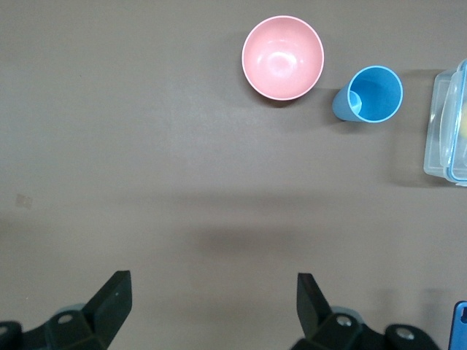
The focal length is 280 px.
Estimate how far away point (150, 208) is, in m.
0.536
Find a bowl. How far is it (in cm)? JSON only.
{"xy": [282, 54], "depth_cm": 49.6}
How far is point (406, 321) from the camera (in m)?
0.562
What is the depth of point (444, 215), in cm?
54.2
